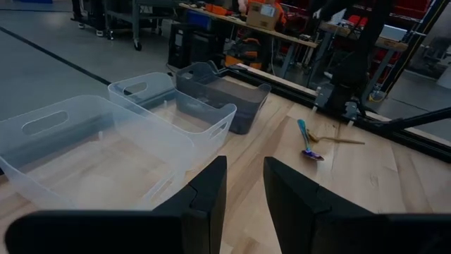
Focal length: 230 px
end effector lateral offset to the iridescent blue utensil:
right: 15.2cm
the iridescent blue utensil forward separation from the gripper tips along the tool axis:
32.3cm
